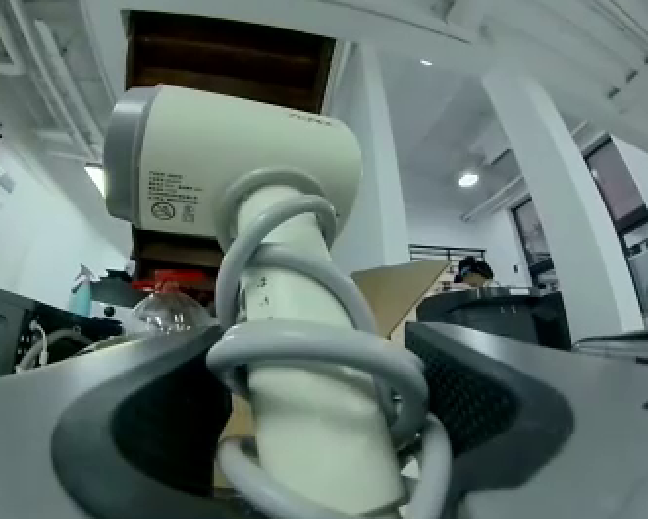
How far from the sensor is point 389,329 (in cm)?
60.9

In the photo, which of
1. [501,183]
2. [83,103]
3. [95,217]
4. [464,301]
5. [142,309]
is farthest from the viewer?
[501,183]

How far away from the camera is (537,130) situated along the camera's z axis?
118.7cm

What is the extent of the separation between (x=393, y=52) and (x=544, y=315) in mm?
1581

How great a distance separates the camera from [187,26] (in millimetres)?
1323

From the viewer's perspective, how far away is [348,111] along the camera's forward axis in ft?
4.882

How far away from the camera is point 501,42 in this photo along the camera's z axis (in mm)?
1391

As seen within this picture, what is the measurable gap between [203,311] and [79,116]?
2279 mm

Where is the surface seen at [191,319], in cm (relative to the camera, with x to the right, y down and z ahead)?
(-32.8, 16.0, 72.4)

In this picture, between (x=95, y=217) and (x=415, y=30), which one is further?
(x=95, y=217)

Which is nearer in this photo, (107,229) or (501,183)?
(107,229)

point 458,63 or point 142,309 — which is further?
point 458,63

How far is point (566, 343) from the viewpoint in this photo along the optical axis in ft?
3.888

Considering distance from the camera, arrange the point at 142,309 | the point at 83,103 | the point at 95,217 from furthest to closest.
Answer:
the point at 95,217 → the point at 83,103 → the point at 142,309

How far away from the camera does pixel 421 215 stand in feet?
18.835

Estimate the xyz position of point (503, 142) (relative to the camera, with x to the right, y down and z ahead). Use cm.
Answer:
(333.1, -198.5, 464.4)

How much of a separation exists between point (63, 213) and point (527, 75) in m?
4.202

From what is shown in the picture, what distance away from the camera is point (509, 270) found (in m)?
5.813

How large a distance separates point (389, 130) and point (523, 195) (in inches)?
236.07

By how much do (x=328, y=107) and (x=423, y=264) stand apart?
158.5cm

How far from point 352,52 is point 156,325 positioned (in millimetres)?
1694

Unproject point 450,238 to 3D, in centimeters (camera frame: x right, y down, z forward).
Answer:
(253.7, -34.3, 573.3)

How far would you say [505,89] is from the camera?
1.343m
